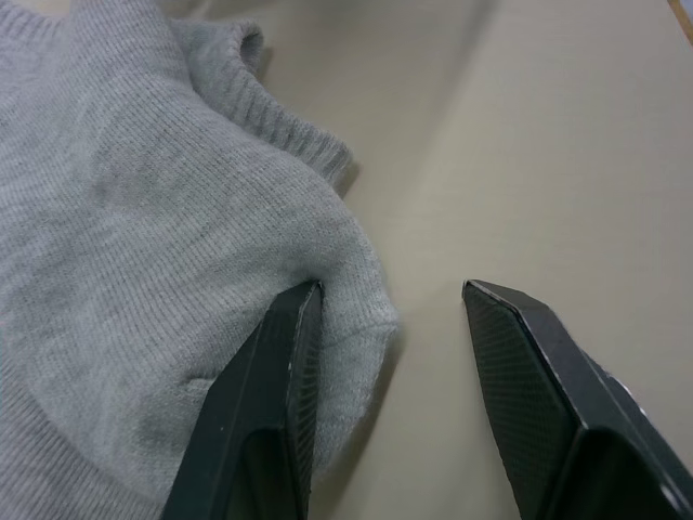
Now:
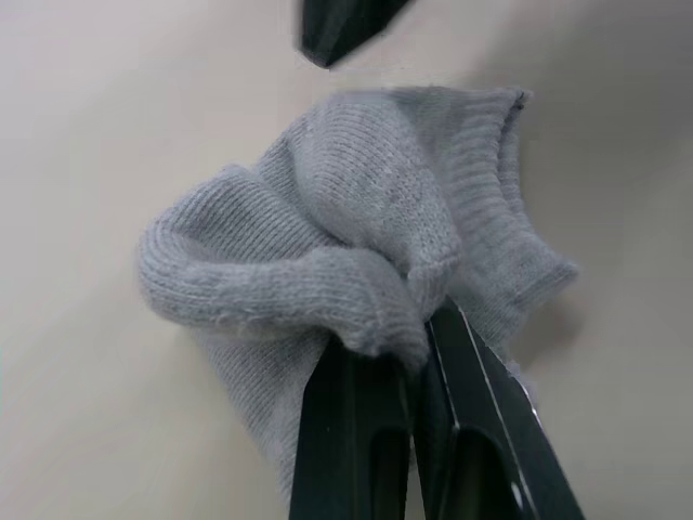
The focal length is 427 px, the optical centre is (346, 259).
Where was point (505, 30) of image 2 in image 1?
out of view
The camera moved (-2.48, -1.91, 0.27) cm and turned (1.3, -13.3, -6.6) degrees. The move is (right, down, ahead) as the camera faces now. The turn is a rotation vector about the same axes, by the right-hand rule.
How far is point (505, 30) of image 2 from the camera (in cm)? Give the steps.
Match in image 1: out of view, so can't triangulate
Depth ≈ 14.8 cm
